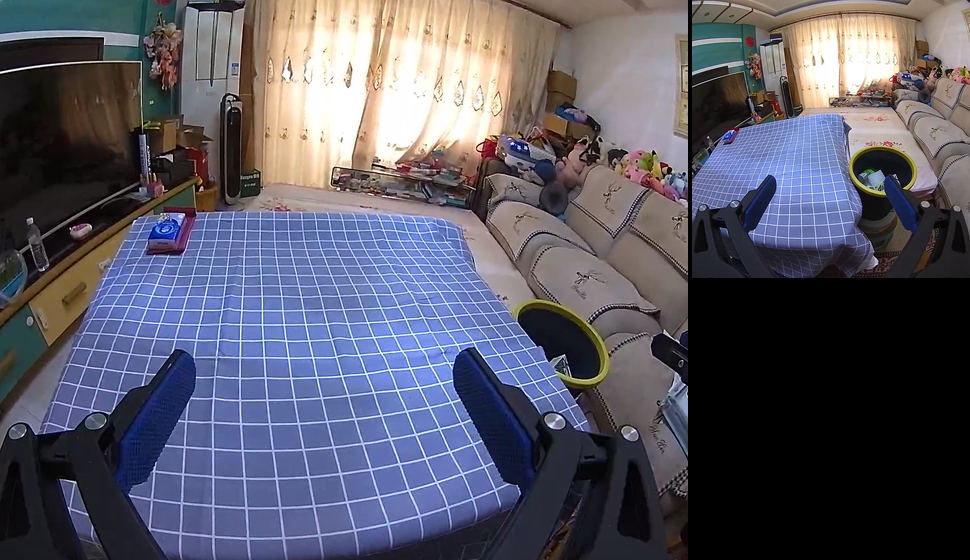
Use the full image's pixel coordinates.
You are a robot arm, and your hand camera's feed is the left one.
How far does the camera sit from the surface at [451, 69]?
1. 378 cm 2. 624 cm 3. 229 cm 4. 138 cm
3.
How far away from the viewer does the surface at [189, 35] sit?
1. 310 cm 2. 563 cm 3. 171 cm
3.
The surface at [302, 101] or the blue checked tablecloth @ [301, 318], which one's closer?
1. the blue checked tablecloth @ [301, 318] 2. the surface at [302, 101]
1.
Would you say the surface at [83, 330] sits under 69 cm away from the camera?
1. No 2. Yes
2.
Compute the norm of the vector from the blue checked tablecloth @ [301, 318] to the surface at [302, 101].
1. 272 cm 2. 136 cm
1.
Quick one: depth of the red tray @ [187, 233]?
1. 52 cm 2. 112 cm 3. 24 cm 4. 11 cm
1.
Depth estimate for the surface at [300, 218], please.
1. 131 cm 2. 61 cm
2.
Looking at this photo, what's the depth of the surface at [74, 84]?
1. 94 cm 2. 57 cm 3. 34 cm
1.
